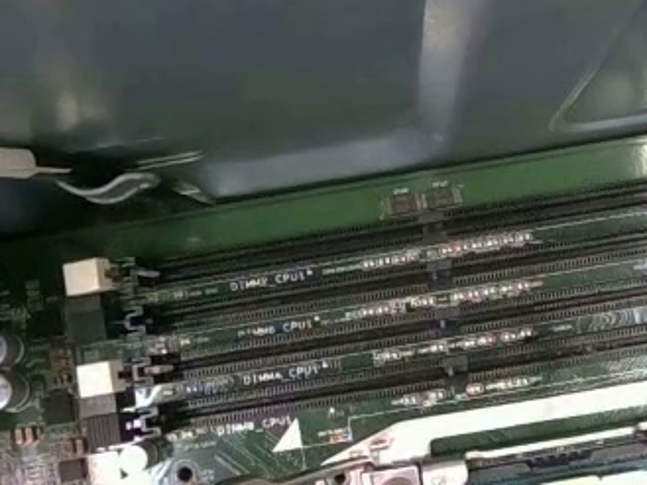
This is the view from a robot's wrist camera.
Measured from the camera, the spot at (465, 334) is 166 mm away.
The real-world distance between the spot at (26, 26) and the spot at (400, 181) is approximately 95 mm.
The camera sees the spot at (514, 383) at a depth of 164 mm.
